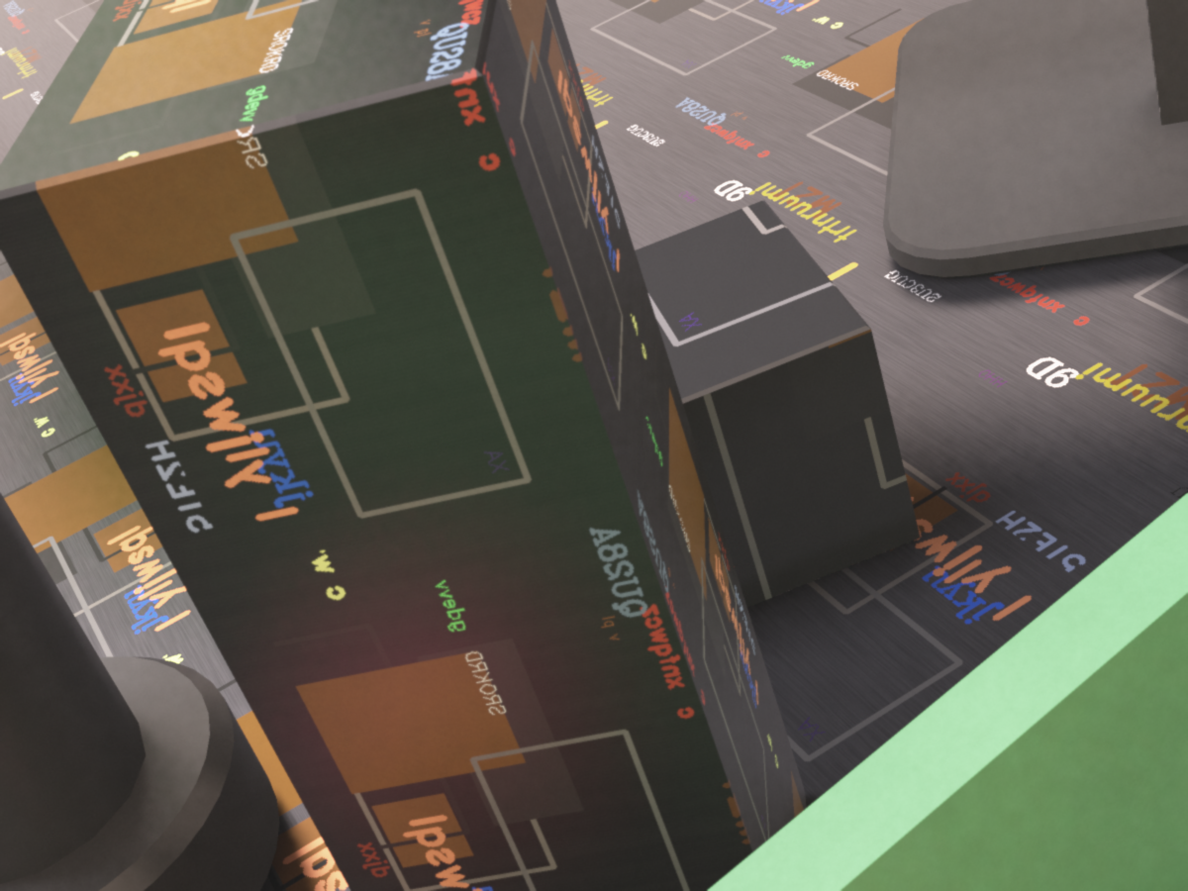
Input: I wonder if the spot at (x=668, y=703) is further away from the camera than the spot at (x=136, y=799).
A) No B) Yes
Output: A
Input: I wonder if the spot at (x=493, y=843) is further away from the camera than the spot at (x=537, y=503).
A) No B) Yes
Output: B
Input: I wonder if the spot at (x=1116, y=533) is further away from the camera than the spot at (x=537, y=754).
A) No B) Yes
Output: B
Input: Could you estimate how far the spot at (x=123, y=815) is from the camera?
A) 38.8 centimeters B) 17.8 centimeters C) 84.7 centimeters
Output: A
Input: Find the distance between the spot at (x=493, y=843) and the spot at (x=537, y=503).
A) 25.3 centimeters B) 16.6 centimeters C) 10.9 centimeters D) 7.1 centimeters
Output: D
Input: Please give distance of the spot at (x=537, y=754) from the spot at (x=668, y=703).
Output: 2.4 centimeters
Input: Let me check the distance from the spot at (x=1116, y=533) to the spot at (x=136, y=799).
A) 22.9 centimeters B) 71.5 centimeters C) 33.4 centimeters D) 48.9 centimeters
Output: A
